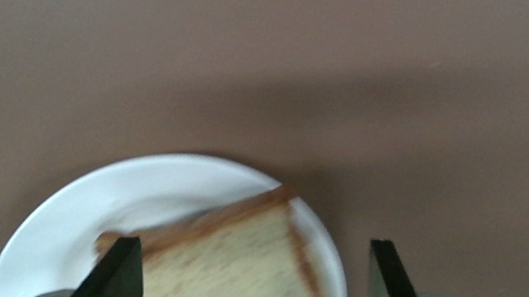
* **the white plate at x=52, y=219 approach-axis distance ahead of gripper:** 12.3 centimeters
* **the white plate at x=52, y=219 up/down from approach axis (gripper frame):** 3.6 centimeters down
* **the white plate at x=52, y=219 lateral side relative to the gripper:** left
